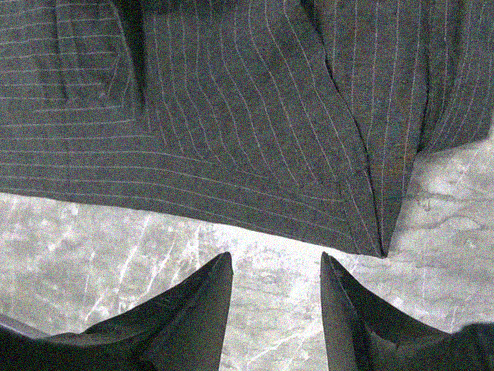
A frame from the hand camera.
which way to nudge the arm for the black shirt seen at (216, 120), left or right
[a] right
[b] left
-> b
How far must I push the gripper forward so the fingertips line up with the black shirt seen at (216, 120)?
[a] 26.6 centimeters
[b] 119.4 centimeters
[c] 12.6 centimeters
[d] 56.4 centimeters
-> c
